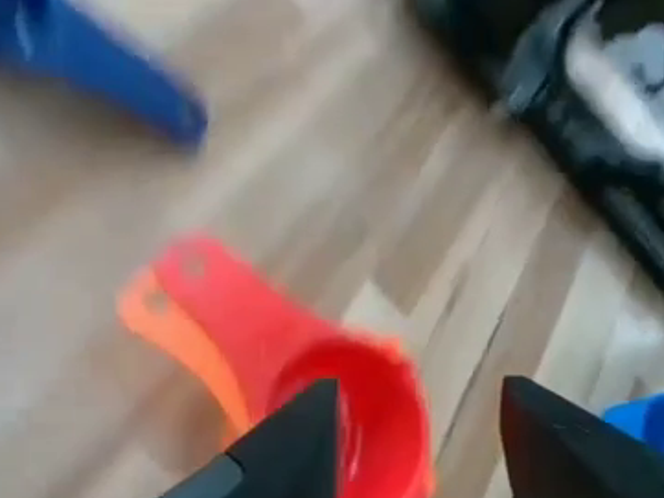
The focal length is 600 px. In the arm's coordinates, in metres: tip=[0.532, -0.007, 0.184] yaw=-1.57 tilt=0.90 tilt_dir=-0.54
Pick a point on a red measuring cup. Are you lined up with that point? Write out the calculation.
Red measuring cup: at (368, 425)
Spot straight below the gripper: (163, 486)
Error right in the picture ~ 0.079 m
Error up in the picture ~ 0.028 m
Picture right, in the arm's axes = (cos(yaw), sin(yaw)) = (cos(-1.57), sin(-1.57)) = (0.001, -1.000)
Picture up, in the arm's axes = (-sin(yaw), cos(yaw)) = (1.000, 0.001)
Move = error right * picture right + error up * picture up = 0.079 * (0.001, -1.000) + 0.028 * (1.000, 0.001) = (0.028, -0.079) m
Goal = tip + move = (0.532, -0.007) + (0.028, -0.079) = (0.560, -0.086) m
Distance to move = sqrt(0.028**2 + (-0.079)**2) = 0.084 m
Lined up (within 0.02 m)? 0.084 >= 0.02, so no
